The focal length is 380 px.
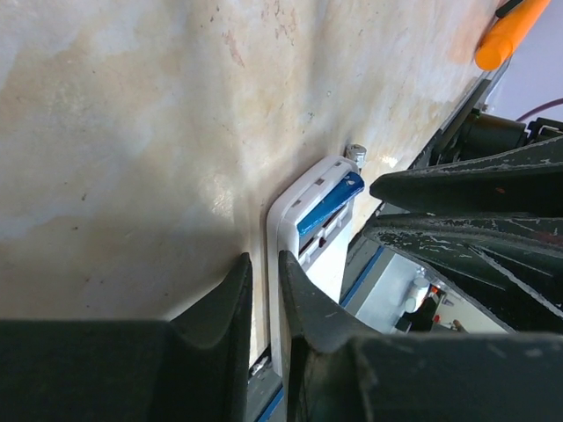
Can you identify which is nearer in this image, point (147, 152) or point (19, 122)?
point (19, 122)

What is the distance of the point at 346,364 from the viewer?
0.043 metres

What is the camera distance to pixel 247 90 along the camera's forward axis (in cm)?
11.0

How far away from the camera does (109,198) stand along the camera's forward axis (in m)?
0.084

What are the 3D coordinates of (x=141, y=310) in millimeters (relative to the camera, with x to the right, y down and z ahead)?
(-41, 29, 109)

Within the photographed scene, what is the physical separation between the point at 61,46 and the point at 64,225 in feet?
0.115

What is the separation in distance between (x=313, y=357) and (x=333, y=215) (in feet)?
0.423

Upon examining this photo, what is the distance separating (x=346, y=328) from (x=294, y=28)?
0.293 feet

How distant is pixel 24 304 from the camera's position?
76 mm

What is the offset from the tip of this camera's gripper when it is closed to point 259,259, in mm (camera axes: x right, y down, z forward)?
(-4, 1, 12)

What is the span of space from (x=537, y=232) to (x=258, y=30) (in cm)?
10.3

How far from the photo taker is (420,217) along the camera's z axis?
13.7cm

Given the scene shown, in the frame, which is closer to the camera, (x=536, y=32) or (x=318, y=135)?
(x=318, y=135)

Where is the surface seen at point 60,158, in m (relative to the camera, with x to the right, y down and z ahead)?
(-0.042, -0.010, 0.071)

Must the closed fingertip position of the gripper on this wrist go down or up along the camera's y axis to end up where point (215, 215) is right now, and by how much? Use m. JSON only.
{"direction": "up", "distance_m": 0.018}

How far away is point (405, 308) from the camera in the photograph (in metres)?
0.781

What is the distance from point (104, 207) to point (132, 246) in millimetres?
16

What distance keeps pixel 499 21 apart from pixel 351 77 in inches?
12.71

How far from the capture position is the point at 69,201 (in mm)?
76

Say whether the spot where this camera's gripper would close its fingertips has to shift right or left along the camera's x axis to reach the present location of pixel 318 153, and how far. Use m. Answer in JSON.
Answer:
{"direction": "right", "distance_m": 0.021}

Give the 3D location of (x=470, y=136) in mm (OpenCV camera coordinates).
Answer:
(213, -84, 437)

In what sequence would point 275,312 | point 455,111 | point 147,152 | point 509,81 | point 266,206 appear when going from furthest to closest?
point 509,81, point 455,111, point 275,312, point 266,206, point 147,152

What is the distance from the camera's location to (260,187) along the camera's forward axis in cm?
13.9

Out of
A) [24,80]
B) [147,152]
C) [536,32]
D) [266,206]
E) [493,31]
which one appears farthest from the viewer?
[536,32]

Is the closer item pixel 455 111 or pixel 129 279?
pixel 129 279

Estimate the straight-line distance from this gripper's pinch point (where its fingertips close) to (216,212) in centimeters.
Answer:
3.7

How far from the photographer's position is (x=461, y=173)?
137 millimetres
